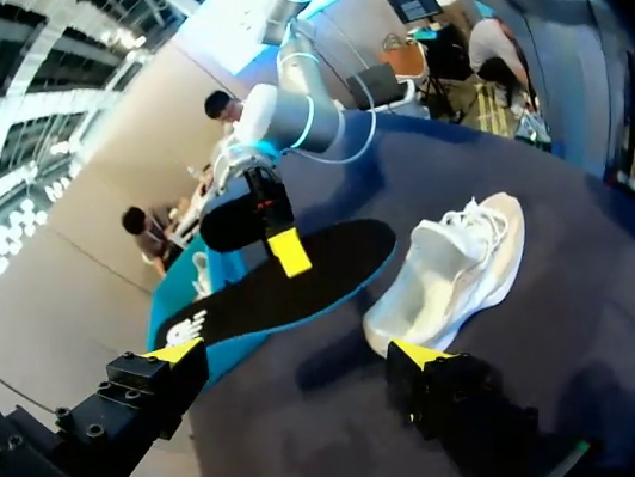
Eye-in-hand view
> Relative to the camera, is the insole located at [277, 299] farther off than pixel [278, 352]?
No.
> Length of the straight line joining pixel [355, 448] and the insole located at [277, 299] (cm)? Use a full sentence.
Measured in 3D, the distance from pixel [355, 448] to the insole located at [277, 299] is 27.0 cm.
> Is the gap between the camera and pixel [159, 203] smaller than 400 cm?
Yes.
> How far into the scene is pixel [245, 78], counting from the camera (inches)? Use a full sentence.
The camera is separated from pixel [245, 78] by 70.2 in.
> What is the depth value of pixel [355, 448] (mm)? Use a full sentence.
Seen from the camera, pixel [355, 448] lies at a depth of 261 mm.
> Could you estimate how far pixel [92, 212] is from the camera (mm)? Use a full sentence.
From the viewpoint of this photo, pixel [92, 212] is 1687 mm away.
